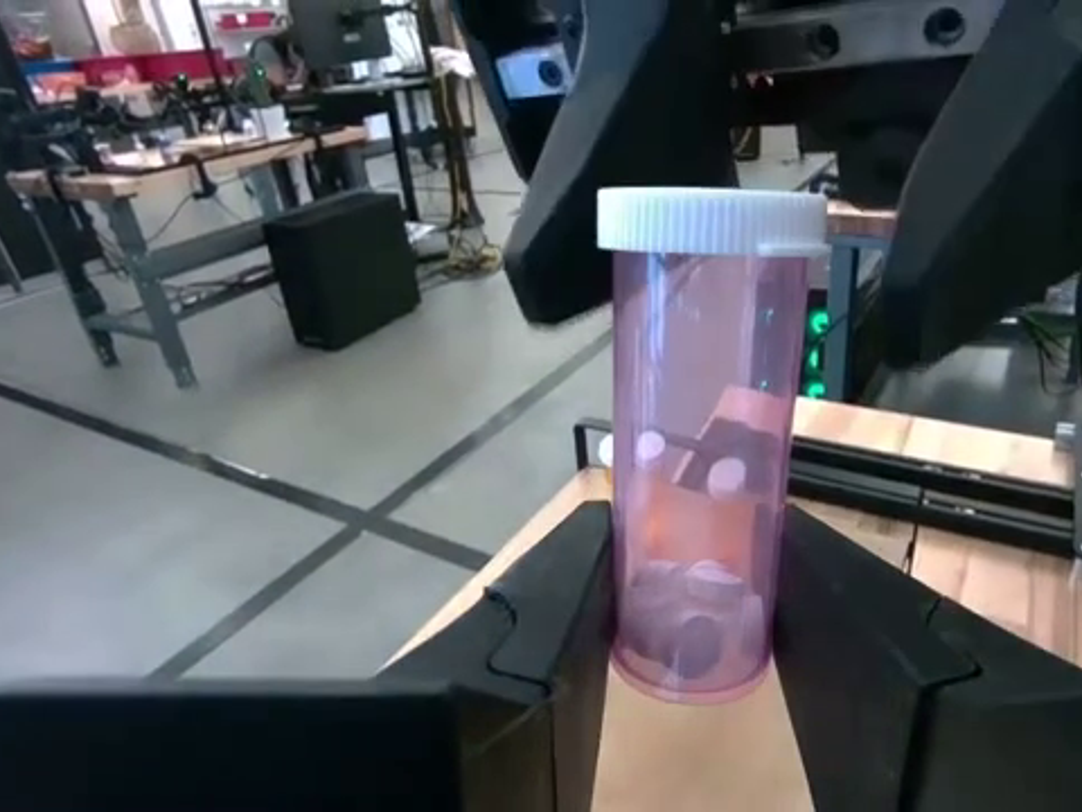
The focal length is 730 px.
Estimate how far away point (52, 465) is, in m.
2.44
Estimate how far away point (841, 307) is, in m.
1.67
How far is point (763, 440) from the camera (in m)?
0.09
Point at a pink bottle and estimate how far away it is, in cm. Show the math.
Location: (697, 429)
Edges: (712, 190), (712, 702)
Span in the image = 702 − 190 = 512 px
Actual span ≈ 6.3 cm
Depth = focal length × actual span ÷ span in the image = 730 × 6.3 ÷ 512 = 9.0 cm
